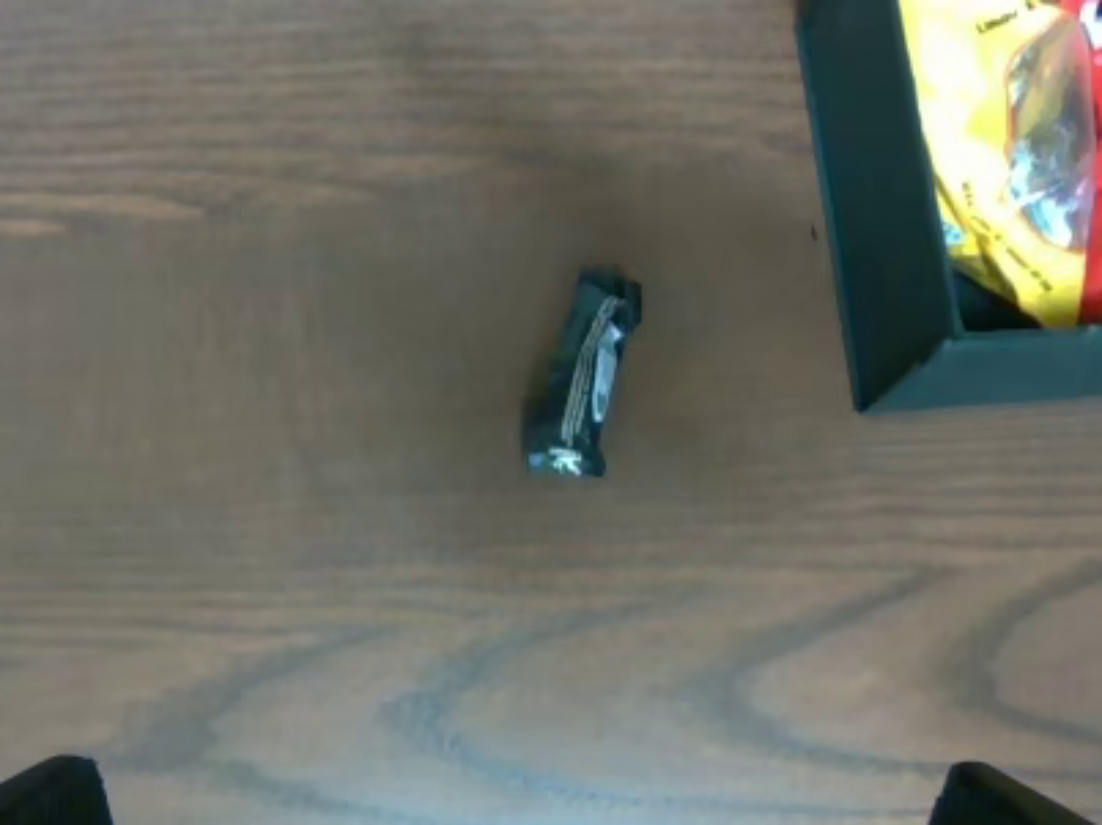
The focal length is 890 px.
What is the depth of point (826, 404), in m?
0.354
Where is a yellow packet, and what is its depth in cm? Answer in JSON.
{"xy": [1001, 50], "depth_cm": 31.1}
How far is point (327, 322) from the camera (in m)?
0.366
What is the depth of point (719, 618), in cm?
33.8
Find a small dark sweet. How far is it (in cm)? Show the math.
Position in the image: (568, 409)
Edge pixels: (558, 473), (606, 270)
Apparent size = sqrt((606 - 558)**2 + (473 - 270)**2) = 209 px
Actual size ~ 8.3 cm
Depth = focal length * actual size / apparent size = 890 * 8.3 / 209 = 35.3 cm
